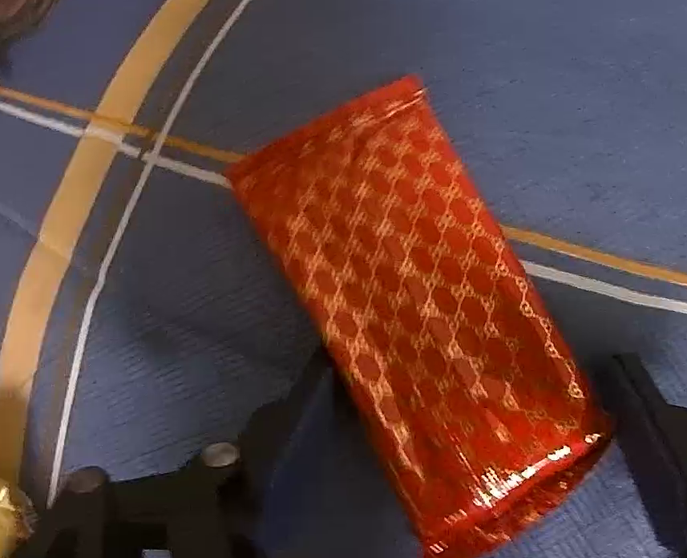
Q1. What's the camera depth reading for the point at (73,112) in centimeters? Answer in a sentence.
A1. The depth of the point at (73,112) is 18.3 centimeters.

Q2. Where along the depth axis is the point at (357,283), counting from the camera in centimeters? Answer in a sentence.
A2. The distance between the lens and the point at (357,283) is 11.6 centimeters.

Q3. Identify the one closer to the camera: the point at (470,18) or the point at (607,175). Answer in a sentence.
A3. When the point at (470,18) and the point at (607,175) are compared by distance to the camera, the closer is the point at (607,175).

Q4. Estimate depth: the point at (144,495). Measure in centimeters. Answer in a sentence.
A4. The point at (144,495) is at a depth of 7.8 centimeters.

